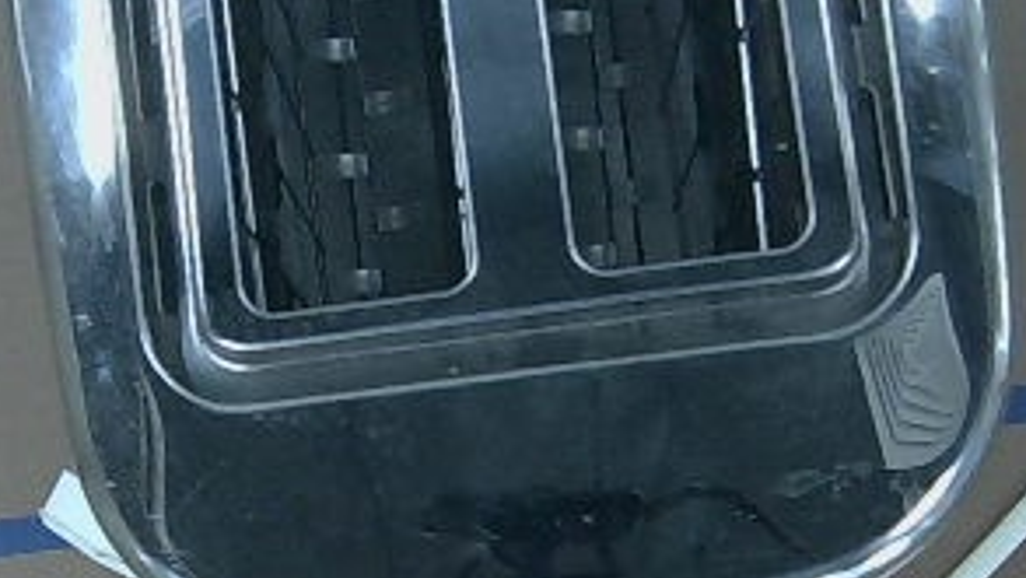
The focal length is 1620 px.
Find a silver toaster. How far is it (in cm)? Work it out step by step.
Position in the image: (491, 141)
Edges: (36, 188), (993, 124)
Span in pixels = sqrt((993 - 36)^2 + (188 - 124)^2) = 959 px
Actual span ≈ 15.1 cm
Distance = focal length * actual span / span in pixels = 1620 * 15.1 / 959 = 25.5 cm
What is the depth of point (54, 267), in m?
0.26
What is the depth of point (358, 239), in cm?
35.5
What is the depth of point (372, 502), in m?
0.25
